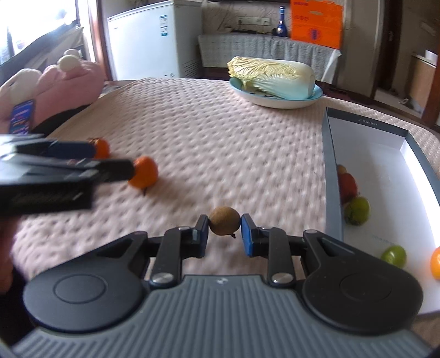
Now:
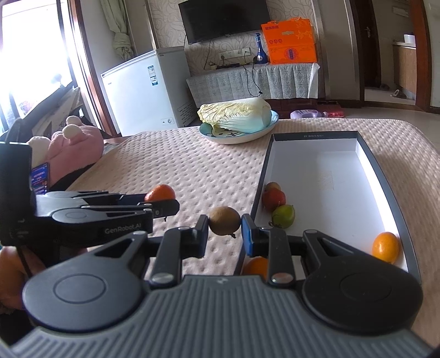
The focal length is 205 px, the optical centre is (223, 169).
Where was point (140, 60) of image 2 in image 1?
[154, 8]
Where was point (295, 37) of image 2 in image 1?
[323, 19]
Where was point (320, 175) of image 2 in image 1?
[376, 167]
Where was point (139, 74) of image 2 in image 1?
[149, 22]
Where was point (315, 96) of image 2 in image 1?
[329, 82]
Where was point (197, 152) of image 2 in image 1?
[226, 108]
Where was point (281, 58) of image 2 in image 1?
[303, 35]
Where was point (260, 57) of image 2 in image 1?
[280, 30]
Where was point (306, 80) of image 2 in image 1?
[324, 64]
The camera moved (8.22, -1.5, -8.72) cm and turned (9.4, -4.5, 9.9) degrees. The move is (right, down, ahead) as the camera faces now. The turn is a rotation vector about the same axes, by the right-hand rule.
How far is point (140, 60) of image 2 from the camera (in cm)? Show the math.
Match in image 1: (154, 8)
Lens distortion: too large to triangulate
Estimated depth ≈ 162.0 cm
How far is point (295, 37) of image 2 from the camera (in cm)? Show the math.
Match in image 1: (323, 19)
Lens distortion: too large to triangulate
Estimated depth ≈ 131.2 cm
